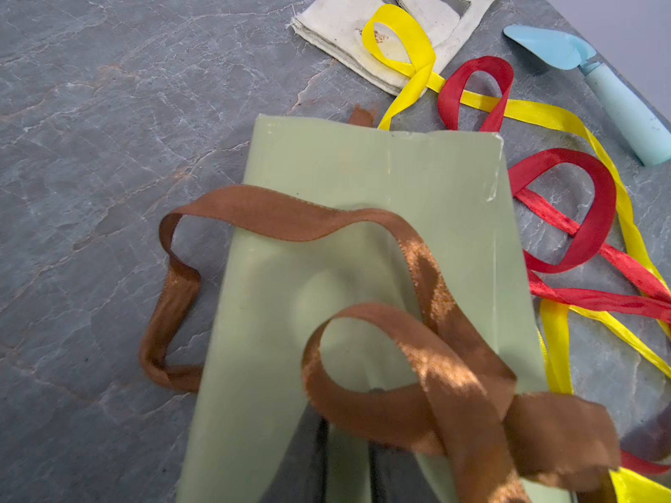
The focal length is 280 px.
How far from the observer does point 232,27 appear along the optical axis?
0.240m

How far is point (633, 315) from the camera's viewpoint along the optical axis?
0.203 m

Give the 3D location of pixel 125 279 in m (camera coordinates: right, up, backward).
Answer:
(-0.118, -0.015, -0.163)

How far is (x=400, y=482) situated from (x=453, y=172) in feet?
0.376

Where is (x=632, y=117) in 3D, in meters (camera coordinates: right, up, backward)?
(0.276, 0.116, -0.253)

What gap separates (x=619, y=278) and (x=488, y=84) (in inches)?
7.60

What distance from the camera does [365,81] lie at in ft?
0.796

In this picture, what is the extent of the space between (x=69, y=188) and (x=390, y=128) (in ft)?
0.727

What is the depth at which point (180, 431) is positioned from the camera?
14.3 centimetres

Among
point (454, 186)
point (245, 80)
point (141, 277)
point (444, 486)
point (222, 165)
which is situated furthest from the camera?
point (245, 80)

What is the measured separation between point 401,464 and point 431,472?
0.091ft

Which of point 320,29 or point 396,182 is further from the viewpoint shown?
point 320,29

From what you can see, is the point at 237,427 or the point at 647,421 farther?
the point at 647,421

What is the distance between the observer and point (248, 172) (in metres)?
0.128

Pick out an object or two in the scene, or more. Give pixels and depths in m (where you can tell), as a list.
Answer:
- brown ribbon [415, 339]
- green box [381, 172]: 0.131 m
- glove [341, 39]: 0.246 m
- trowel [624, 113]: 0.256 m
- red ribbon [590, 226]: 0.213 m
- yellow ribbon [410, 56]: 0.242 m

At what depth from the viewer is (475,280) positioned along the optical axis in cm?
11.0

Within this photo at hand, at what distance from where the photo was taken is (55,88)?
0.197 meters

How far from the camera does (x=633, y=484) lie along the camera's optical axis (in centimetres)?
15.4
